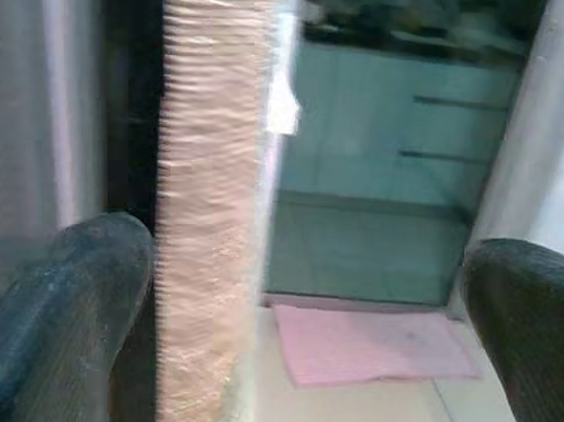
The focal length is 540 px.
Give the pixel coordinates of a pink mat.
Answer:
(373, 349)

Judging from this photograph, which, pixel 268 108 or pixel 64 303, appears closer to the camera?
pixel 64 303

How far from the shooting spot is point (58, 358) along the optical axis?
0.213 ft

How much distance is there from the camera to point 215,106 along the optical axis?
10.0 cm

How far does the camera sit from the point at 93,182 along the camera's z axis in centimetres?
10.4

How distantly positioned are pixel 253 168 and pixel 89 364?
53 millimetres

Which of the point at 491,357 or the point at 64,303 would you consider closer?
the point at 64,303

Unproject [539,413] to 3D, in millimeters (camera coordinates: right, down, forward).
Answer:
(37, 29, 78)

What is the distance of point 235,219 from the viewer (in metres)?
0.115

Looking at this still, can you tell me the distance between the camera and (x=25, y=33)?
0.097m

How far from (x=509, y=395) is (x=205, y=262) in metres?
0.063

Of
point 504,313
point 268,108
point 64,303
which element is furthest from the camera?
point 268,108

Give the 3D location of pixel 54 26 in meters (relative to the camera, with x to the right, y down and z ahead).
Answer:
(-0.041, -0.033, 0.093)

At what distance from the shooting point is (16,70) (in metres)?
0.100

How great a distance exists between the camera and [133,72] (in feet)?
0.311

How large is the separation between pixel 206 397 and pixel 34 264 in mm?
76

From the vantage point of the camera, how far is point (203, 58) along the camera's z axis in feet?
0.312
